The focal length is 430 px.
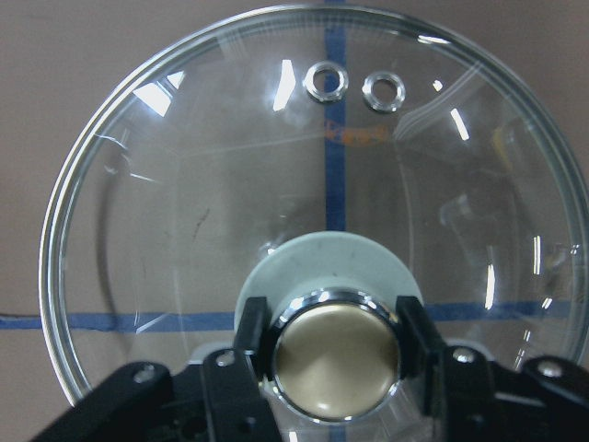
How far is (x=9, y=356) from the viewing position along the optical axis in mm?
228

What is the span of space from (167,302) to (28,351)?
0.259 feet

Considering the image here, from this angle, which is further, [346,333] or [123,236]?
[123,236]

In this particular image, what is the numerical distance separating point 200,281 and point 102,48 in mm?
131

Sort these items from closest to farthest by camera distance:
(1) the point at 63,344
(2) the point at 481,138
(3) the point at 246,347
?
(3) the point at 246,347 < (1) the point at 63,344 < (2) the point at 481,138

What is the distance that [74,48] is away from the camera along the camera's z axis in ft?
0.717

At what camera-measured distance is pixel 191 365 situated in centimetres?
12.1

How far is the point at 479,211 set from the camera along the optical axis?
0.226 meters

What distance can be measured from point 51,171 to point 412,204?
191 millimetres

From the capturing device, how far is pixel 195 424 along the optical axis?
0.107 meters

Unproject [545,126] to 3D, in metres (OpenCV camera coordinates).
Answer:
(0.113, -0.044, 0.195)

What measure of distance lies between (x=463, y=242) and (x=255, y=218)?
112mm

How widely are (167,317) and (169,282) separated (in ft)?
0.063

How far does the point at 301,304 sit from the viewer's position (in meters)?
0.136

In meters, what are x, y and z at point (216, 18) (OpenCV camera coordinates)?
(-0.041, -0.105, 0.221)

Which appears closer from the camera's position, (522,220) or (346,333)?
(346,333)

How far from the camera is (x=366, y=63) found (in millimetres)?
216

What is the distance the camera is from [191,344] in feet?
0.759

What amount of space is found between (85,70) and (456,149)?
19.8 cm

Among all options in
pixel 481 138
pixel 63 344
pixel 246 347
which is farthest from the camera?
pixel 481 138

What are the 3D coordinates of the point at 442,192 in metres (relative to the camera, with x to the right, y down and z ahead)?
(0.077, -0.016, 0.226)

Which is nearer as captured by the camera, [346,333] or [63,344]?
[346,333]

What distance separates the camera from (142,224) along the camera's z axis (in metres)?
0.229
